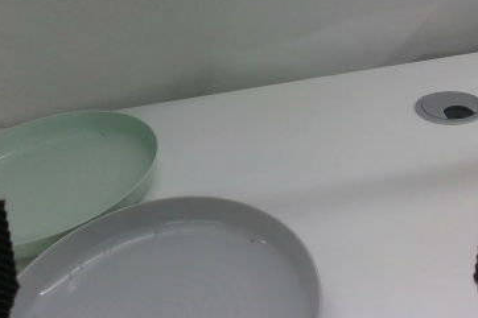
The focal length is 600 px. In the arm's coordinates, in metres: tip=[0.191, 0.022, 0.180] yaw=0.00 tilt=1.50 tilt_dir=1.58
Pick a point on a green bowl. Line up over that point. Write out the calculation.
Green bowl: pixel (48, 178)
Spot straight below the gripper: below the image
Offset right in the image ≈ -0.178 m
Offset up in the image ≈ 0.337 m
Image right, in the arm's axes = (cos(yaw), sin(yaw)) = (cos(0.00), sin(0.00)) = (1.000, 0.000)
Image up, in the arm's axes = (-sin(yaw), cos(yaw)) = (0.000, 1.000)
Move = offset right * image right + offset up * image up = -0.178 * (1.000, 0.000) + 0.337 * (0.000, 1.000) = (-0.178, 0.337) m
New position = tip + move = (0.191, 0.022) + (-0.178, 0.337) = (0.013, 0.359) m
Distance to move = sqrt((-0.178)^2 + 0.337^2) = 0.381 m
Lined up before moving (within 0.02 m)? 0.381 >= 0.02, so no
